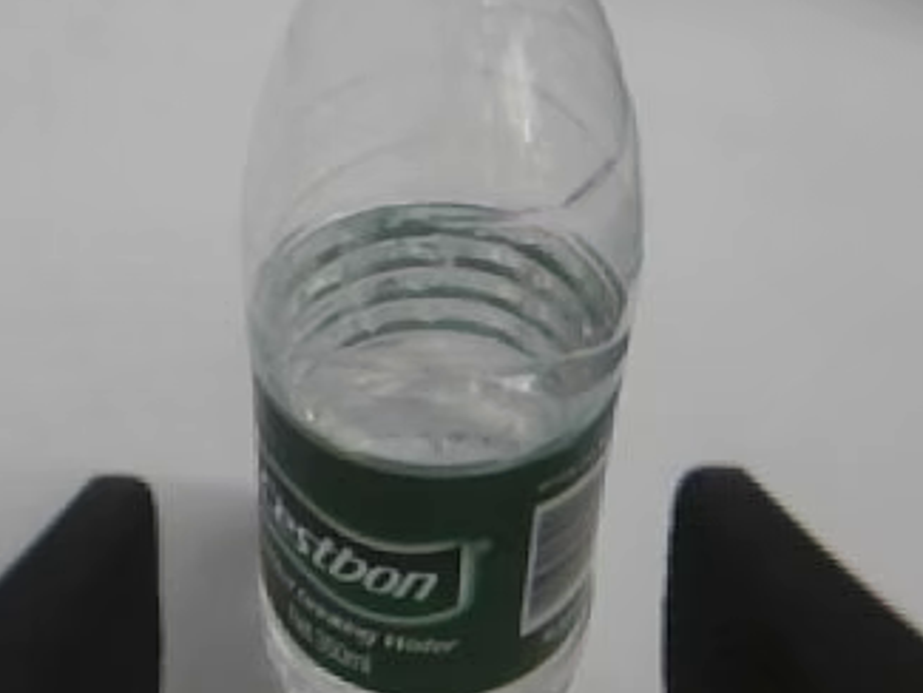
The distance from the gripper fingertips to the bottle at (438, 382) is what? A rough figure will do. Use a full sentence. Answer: Measured at the fingertips, my distance to the bottle at (438, 382) is 3 inches.
